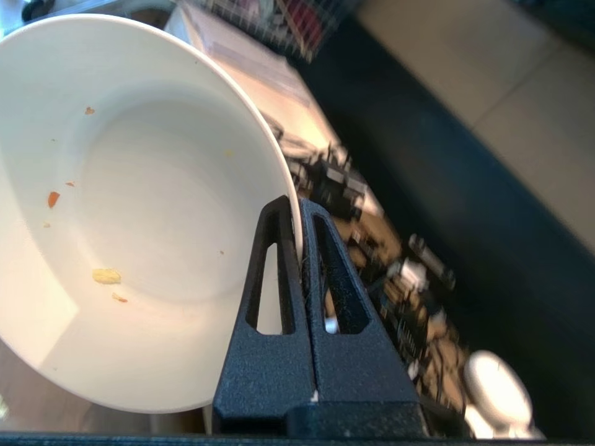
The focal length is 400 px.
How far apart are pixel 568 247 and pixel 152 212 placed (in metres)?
0.686

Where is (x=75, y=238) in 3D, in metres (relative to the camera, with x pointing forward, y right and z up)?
(0.170, -0.099, -0.007)

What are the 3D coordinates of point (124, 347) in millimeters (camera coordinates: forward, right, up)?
(167, -76, -54)

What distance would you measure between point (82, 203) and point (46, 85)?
0.055 m

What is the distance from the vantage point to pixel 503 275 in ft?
2.310

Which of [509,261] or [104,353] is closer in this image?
[104,353]

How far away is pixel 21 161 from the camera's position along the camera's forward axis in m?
0.143

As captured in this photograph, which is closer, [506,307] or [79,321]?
[79,321]

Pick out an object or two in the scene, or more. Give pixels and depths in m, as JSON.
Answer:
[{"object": "white bowl", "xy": [112, 211], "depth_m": 0.170}]

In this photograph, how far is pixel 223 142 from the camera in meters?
0.153

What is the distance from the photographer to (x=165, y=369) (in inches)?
6.36

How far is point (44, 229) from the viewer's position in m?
0.160

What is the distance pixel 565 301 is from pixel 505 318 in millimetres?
89

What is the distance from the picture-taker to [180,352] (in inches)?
6.63

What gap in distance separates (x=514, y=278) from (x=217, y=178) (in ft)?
2.182

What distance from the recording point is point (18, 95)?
12.4 cm

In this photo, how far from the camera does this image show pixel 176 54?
0.391 feet

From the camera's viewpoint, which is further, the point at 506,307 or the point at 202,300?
the point at 506,307
